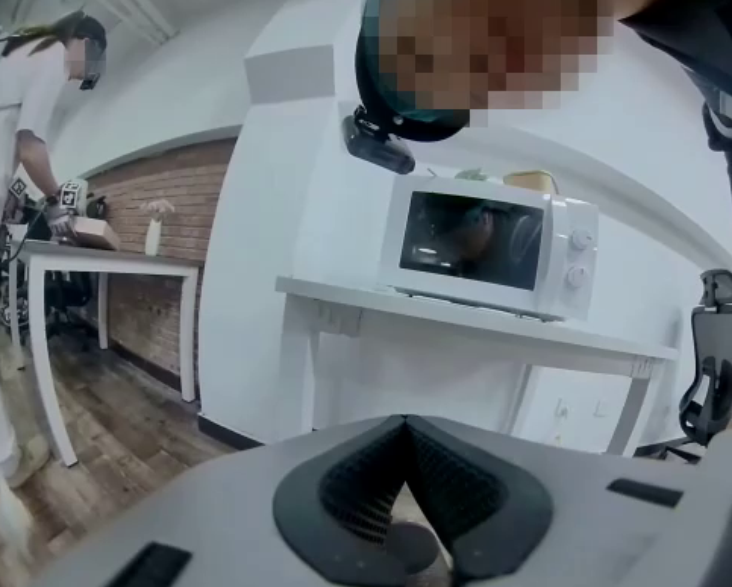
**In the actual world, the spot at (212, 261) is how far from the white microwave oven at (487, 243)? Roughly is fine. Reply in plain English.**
Looks like 97 cm.

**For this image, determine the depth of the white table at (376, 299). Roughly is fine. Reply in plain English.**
Somewhere near 31 cm.

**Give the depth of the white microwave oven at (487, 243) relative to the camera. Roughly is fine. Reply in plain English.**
The white microwave oven at (487, 243) sits about 39 cm away.

